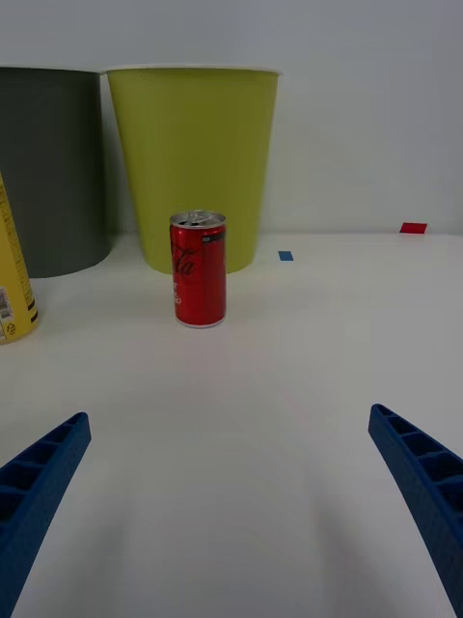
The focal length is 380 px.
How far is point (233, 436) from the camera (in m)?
0.258
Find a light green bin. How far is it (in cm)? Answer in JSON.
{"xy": [192, 163], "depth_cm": 40.4}
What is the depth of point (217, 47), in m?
0.506
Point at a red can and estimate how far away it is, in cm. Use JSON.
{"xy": [199, 269], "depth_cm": 34.5}
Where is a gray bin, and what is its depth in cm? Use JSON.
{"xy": [54, 174], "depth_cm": 42.1}
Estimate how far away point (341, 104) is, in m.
0.549
